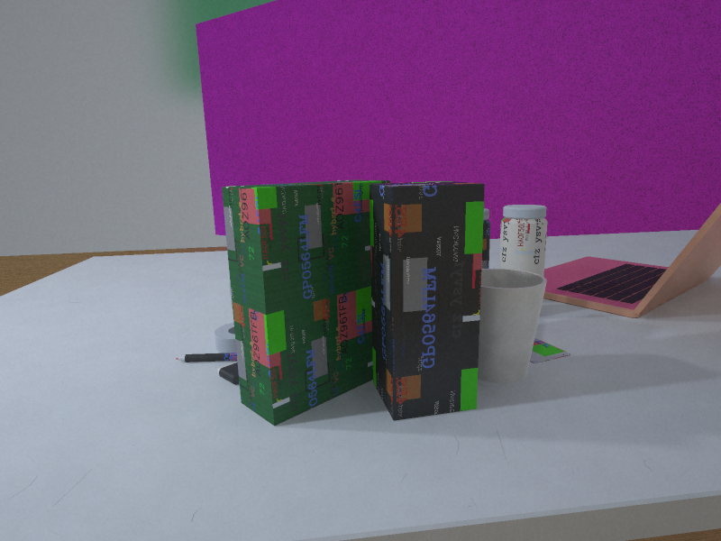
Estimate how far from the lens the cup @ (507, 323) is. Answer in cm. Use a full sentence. From the viewpoint of this photo, the cup @ (507, 323) is 42.2 centimeters away.
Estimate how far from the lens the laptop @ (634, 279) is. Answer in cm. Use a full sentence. From the viewpoint of this photo, the laptop @ (634, 279) is 76.5 centimeters away.
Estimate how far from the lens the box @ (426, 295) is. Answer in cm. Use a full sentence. From the viewpoint of this photo, the box @ (426, 295) is 36.5 centimeters away.
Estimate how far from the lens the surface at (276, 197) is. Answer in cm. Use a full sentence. From the viewpoint of this photo, the surface at (276, 197) is 34.8 centimeters away.
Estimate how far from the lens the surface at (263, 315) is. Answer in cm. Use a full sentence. From the viewpoint of this photo, the surface at (263, 315) is 36.0 centimeters away.
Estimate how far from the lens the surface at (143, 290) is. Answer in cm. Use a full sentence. From the viewpoint of this photo, the surface at (143, 290) is 82.3 centimeters away.
